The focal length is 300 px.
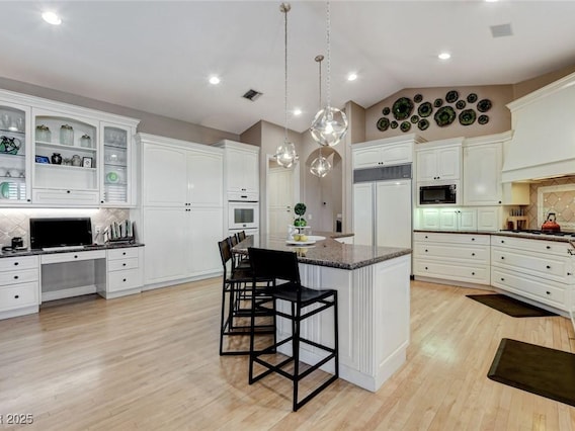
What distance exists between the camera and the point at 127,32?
135 inches

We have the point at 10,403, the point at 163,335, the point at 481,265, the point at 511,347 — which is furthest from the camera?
the point at 481,265

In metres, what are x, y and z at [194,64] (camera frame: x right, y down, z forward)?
(-1.27, -2.10, 4.16)

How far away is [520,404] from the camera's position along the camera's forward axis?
182 centimetres

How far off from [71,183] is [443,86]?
20.4ft

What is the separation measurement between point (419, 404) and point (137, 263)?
409 cm

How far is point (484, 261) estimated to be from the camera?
4.34 m

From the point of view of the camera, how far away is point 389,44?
401cm

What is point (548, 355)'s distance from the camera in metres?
2.39

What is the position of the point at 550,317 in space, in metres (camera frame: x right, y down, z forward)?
(3.01, 1.16, 3.25)

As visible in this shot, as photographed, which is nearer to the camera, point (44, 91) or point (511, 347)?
point (511, 347)

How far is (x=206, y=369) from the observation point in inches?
92.5

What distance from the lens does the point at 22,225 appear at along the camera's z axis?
13.2 ft

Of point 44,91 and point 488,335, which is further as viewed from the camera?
point 44,91

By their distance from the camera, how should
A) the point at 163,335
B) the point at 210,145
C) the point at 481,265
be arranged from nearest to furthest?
the point at 163,335, the point at 481,265, the point at 210,145

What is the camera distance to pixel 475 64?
13.6 ft

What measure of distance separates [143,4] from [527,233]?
17.3ft

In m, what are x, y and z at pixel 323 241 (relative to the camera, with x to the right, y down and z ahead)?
(0.39, 0.28, 3.15)

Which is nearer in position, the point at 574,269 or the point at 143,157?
the point at 574,269

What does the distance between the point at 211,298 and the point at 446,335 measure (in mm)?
2967

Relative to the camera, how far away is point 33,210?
161 inches

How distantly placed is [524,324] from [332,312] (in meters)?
2.45

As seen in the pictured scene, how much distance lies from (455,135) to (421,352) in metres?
4.17
